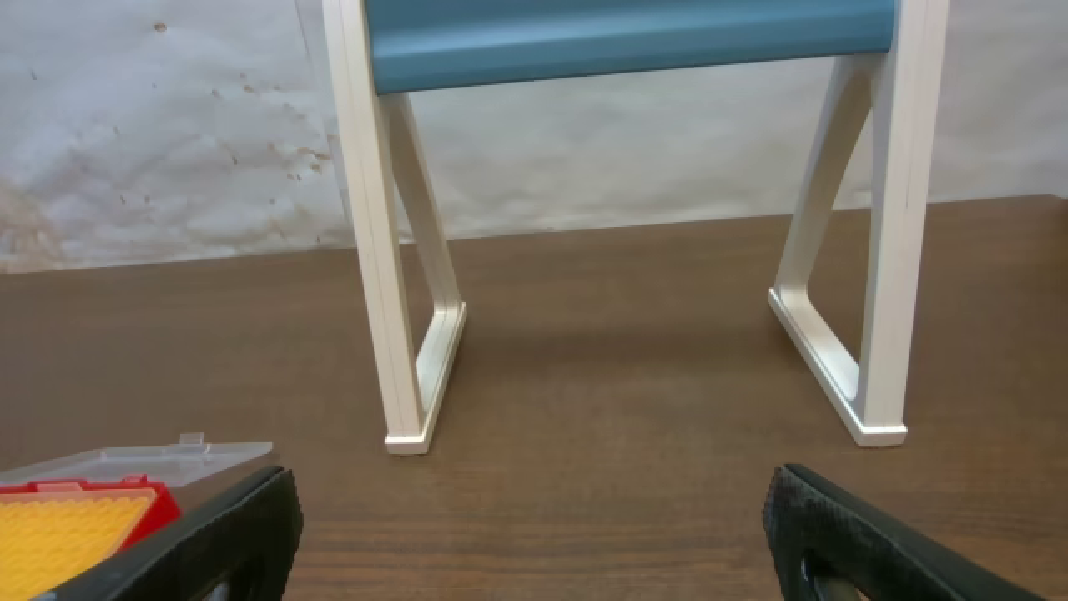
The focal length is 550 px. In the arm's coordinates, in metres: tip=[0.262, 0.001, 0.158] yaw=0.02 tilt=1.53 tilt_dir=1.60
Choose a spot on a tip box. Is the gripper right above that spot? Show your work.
Tip box: pixel (75, 499)
Spot straight below the gripper: below the picture
Offset right in the picture ≈ -0.231 m
Offset up in the picture ≈ 0.101 m
Picture right, in the arm's axes = (cos(yaw), sin(yaw)) = (cos(0.02), sin(0.02)) = (1.000, 0.020)
Picture up, in the arm's axes = (-sin(yaw), cos(yaw)) = (-0.020, 1.000)
Move = offset right × picture right + offset up × picture up = -0.231 × (1.000, 0.020) + 0.101 × (-0.020, 1.000) = (-0.233, 0.096) m
Target = tip + move = (0.262, 0.001) + (-0.233, 0.096) = (0.029, 0.097) m
Distance to move = √((-0.233)² + 0.096²) = 0.252 m
Lined up (within 0.02 m)? 0.252 ≥ 0.02, so no
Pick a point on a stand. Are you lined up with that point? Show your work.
Stand: pixel (634, 40)
Spot straight below the gripper: below the picture
Offset right in the picture ≈ 0.051 m
Offset up in the picture ≈ 0.230 m
Picture right, in the arm's axes = (cos(yaw), sin(yaw)) = (cos(0.02), sin(0.02)) = (1.000, 0.020)
Picture up, in the arm's axes = (-sin(yaw), cos(yaw)) = (-0.020, 1.000)
Move = offset right × picture right + offset up × picture up = 0.051 × (1.000, 0.020) + 0.230 × (-0.020, 1.000) = (0.046, 0.231) m
Target = tip + move = (0.262, 0.001) + (0.046, 0.231) = (0.308, 0.232) m
Distance to move = √(0.046² + 0.231²) = 0.236 m
Lined up (within 0.02 m)? 0.236 ≥ 0.02, so no
